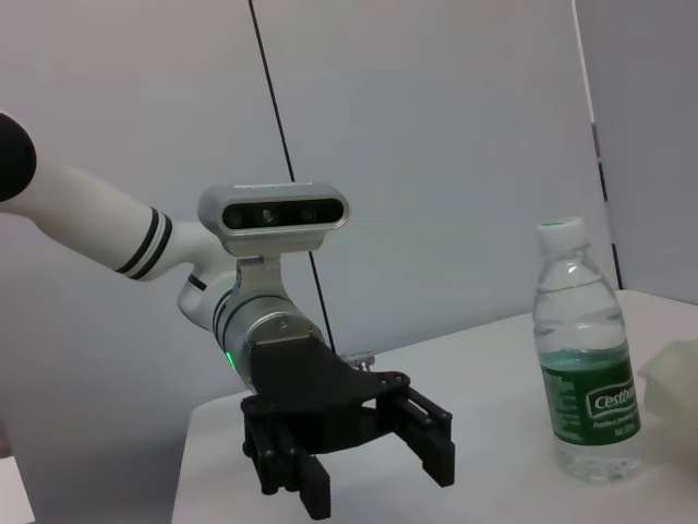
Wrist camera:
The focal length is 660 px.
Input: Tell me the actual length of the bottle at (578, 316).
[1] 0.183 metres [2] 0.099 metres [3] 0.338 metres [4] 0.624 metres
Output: 1
